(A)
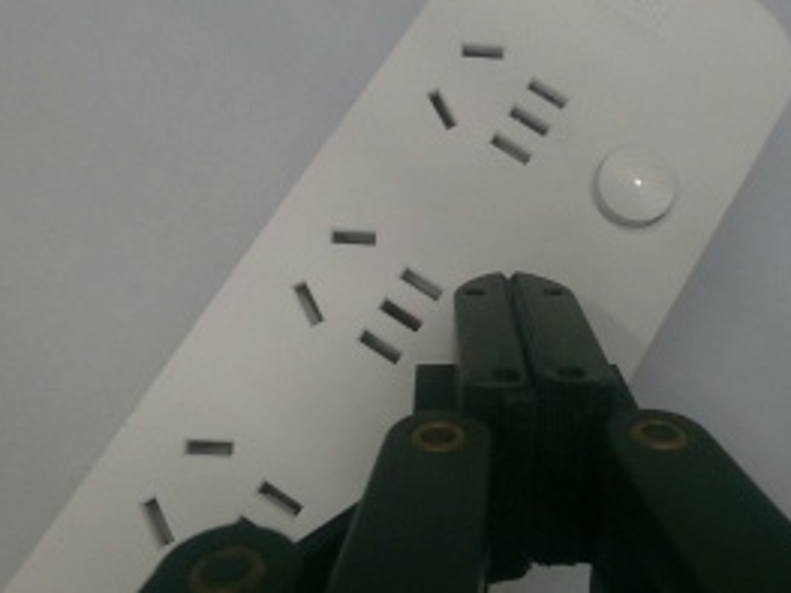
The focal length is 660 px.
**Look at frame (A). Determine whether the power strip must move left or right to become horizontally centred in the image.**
Left

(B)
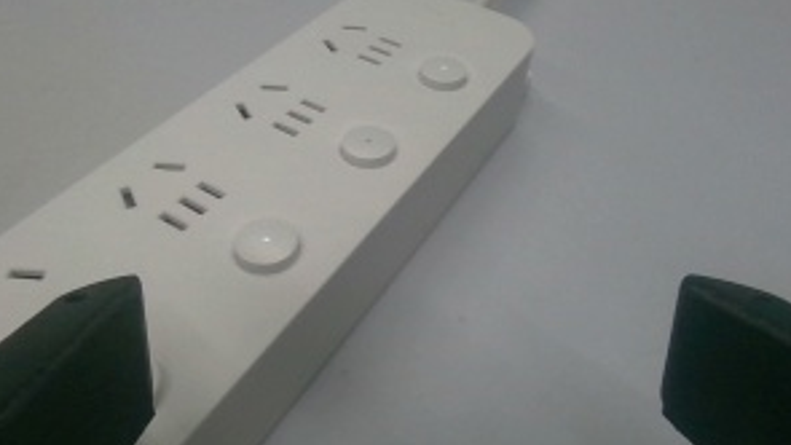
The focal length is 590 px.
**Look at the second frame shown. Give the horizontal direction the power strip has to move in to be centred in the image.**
Right

